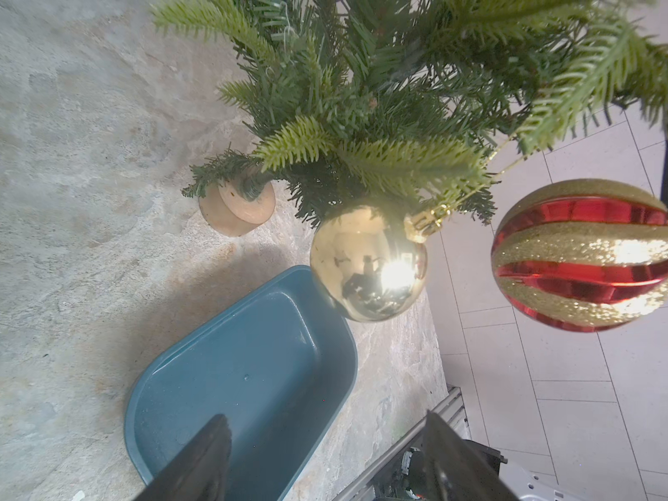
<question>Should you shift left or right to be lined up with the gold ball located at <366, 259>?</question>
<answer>Right!</answer>
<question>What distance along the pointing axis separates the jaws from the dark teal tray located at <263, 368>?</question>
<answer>Something like 18.4 cm.</answer>
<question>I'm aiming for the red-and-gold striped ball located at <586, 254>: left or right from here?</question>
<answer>Right, judging by the image.</answer>
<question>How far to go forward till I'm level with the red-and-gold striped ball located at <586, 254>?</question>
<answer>It's 6.7 cm.</answer>
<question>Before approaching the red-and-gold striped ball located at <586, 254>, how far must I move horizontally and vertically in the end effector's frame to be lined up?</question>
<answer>Go 13.3 cm to the right and 2.7 cm up.</answer>
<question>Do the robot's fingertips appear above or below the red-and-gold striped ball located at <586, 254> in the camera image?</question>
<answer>In the camera image, the robot's fingertips are below the red-and-gold striped ball located at <586, 254>.</answer>
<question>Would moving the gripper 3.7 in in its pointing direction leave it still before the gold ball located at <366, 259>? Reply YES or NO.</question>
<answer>NO</answer>
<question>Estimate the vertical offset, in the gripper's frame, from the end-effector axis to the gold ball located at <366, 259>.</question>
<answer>In the tool frame, the vertical correction needed to align with the gold ball located at <366, 259> is 3.5 cm up.</answer>
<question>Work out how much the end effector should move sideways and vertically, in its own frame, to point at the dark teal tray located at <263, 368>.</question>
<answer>The sideways and vertical offset from the gripper's axis to the dark teal tray located at <263, 368> is 7.9 cm to the left and 16.9 cm down.</answer>
